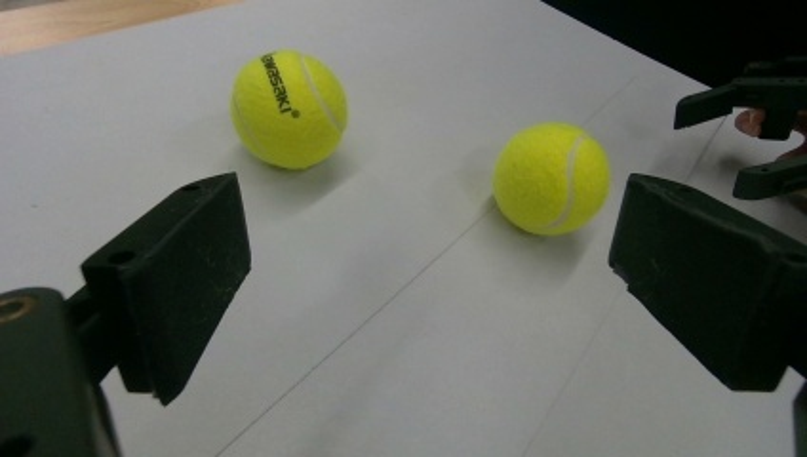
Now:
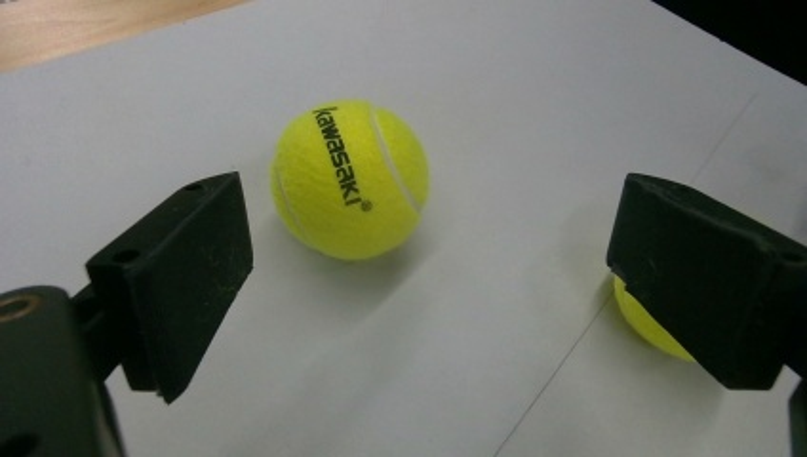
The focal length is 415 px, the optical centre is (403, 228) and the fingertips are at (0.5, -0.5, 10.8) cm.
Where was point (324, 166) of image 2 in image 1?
[265, 86]
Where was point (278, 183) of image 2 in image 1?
[234, 102]
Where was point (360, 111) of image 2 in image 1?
[293, 54]
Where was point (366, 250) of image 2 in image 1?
[300, 156]
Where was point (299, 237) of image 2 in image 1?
[251, 145]
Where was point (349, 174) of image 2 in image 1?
[282, 91]
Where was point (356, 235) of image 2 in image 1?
[290, 136]
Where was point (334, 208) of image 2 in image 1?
[272, 115]
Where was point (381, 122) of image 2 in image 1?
[307, 61]
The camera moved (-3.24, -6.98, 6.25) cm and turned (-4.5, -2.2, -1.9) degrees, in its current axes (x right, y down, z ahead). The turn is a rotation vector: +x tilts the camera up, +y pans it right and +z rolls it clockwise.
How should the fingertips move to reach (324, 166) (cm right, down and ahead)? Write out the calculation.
Match in image 1: (265, 86)
Lens distortion: small
Without the rotation = (265, 86) rotated by (4.5, 2.2, 1.9) degrees = (284, 46)
Disparity in y = 46 - 166 = -120 px
Pixels from centre = 46 - 228 = -182 px
Depth = (focal length * move down - pixels from centre * move ahead) / disparity = (415 * (-6.98) - (-182) * 6.25) / (-120) = (-2896.7 - (-1137.5)) / (-120) = -1759.2 / (-120) = 14.7 cm
Right of the camera = (x - centre x) * depth / focal length = (324 - 403) * 14.7 / 415 = -2.8 cm
Down from the camera = (y - centre y) * depth / focal length = (166 - 228) * 14.7 / 415 = -2.2 cm
From the fingertips = (right, down, depth) - fingertips = (-2.8, -2.2, 14.7) - (0.5, -0.5, 10.8) = (-3.3, -1.7, 3.9) cm
If I closed now, would that point be between the fingertips? no
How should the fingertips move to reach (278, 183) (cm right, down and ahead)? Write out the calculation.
Match in image 1: (234, 102)
Lens distortion: small
Without the rotation = (234, 102) rotated by (4.5, 2.2, 1.9) degrees = (253, 62)
Disparity in y = 62 - 183 = -121 px
Pixels from centre = 62 - 228 = -166 px
Depth = (focal length * move down - pixels from centre * move ahead) / disparity = (415 * (-6.98) - (-166) * 6.25) / (-121) = (-2896.7 - (-1037.5)) / (-121) = -1859.2 / (-121) = 15.4 cm
Right of the camera = (x - centre x) * depth / focal length = (278 - 403) * 15.4 / 415 = -4.6 cm
Down from the camera = (y - centre y) * depth / focal length = (183 - 228) * 15.4 / 415 = -1.7 cm
From the fingertips = (right, down, depth) - fingertips = (-4.6, -1.7, 15.4) - (0.5, -0.5, 10.8) = (-5.1, -1.2, 4.6) cm
If I closed now, would that point be between the fingertips? no
